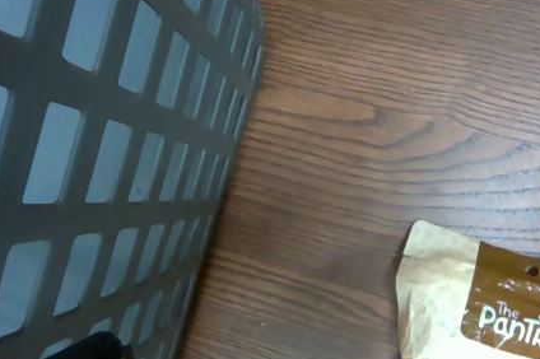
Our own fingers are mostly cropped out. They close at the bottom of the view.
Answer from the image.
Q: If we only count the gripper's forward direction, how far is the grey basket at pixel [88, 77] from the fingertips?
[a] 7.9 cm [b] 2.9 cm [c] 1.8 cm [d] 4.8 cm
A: d
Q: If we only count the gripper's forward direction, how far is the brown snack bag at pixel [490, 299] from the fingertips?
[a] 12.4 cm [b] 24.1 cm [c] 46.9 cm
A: a
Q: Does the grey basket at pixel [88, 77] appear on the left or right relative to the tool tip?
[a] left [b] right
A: a
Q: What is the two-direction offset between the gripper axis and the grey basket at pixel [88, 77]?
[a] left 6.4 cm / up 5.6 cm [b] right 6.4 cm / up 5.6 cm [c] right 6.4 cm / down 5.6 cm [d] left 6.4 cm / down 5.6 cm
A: a
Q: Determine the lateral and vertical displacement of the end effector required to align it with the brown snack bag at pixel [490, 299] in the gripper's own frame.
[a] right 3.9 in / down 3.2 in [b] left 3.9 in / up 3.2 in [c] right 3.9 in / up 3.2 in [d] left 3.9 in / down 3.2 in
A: a
